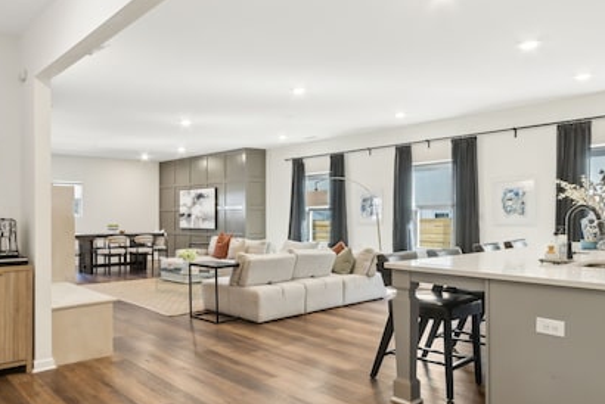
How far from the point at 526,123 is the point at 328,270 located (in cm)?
342

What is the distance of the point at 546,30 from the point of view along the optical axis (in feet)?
13.9

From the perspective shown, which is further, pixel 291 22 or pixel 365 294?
pixel 365 294

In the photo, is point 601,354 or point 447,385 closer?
point 601,354

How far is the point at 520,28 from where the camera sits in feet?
13.7

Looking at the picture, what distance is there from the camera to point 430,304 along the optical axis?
11.0 feet

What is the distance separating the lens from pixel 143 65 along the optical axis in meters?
4.71

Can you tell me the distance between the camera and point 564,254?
377cm

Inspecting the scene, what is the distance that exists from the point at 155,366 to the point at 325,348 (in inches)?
62.2

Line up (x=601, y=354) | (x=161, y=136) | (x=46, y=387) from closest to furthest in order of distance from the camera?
1. (x=601, y=354)
2. (x=46, y=387)
3. (x=161, y=136)

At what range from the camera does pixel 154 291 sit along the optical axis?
7.47 m

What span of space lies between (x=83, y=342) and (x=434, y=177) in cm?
611

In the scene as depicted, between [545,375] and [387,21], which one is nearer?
[545,375]

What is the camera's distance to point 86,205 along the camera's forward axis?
37.6 ft

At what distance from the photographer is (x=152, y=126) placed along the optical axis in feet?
25.8

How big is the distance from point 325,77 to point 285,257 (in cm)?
216

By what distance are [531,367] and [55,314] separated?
11.1ft

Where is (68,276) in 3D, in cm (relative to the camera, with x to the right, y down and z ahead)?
(-305, 97, 587)

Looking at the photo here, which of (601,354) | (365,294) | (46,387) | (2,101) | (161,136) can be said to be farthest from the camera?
(161,136)

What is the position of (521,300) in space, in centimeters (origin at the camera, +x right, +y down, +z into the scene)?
(115, 52, 269)

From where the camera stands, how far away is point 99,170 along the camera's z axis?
11.8 meters

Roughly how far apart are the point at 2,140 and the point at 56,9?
1.27 meters

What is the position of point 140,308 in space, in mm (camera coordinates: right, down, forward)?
(-2151, 1424, 6093)
